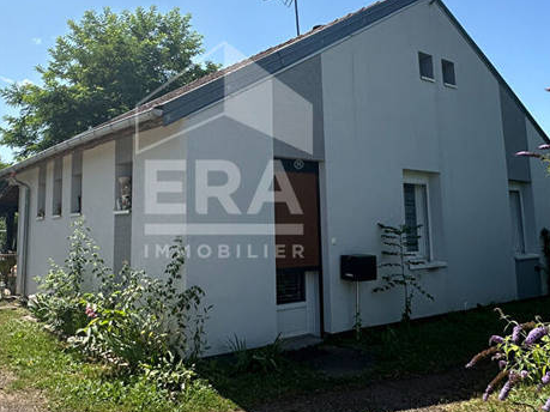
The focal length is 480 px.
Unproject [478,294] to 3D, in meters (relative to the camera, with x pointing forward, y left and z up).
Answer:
(9.81, -3.68, -1.54)

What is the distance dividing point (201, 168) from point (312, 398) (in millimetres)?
2848

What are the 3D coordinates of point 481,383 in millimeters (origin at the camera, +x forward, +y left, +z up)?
(5807, -2153, -1859)

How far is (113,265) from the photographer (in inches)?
285

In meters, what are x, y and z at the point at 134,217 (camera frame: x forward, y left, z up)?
(6.51, 1.99, -0.11)

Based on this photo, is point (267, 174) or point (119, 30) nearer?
point (267, 174)

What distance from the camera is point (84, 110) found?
63.4 feet

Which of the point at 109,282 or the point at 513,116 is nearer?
the point at 109,282

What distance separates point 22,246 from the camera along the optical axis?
39.4 feet

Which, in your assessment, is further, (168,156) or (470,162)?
(470,162)

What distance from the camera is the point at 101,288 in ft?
24.1

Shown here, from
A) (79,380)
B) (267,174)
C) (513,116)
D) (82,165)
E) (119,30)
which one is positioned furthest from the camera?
(119,30)

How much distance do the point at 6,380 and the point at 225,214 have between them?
10.5ft

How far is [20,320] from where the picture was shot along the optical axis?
8.92 m

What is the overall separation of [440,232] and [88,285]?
615 cm

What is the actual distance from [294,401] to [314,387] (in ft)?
1.52

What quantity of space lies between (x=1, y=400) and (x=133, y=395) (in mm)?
1377

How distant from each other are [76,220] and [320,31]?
5.40 meters

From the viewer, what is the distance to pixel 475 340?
7.64 m

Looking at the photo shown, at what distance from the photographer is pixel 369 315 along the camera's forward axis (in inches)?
313

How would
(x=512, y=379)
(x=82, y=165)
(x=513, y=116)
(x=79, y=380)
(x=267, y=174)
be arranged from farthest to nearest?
(x=513, y=116), (x=82, y=165), (x=267, y=174), (x=79, y=380), (x=512, y=379)

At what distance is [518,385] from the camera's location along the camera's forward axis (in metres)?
4.83

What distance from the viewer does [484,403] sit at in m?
5.12
